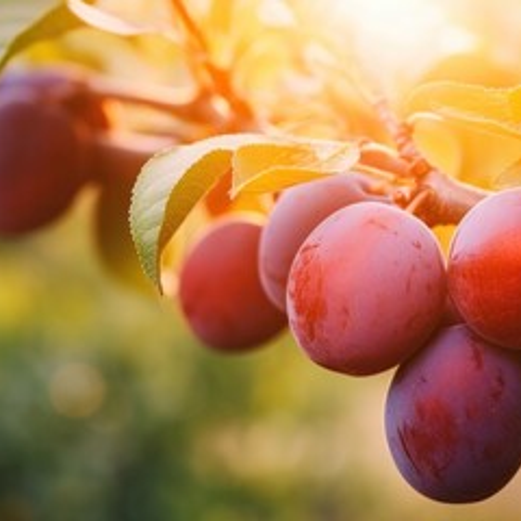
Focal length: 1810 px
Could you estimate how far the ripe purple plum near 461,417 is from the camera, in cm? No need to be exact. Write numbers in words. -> Fifty-three centimetres.
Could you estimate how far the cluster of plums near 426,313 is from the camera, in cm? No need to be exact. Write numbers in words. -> Fifty-three centimetres.
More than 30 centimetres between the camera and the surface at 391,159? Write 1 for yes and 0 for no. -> 1
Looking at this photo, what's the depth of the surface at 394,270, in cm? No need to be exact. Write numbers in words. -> Fifty-two centimetres.
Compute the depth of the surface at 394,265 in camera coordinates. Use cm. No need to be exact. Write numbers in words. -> Fifty-two centimetres.
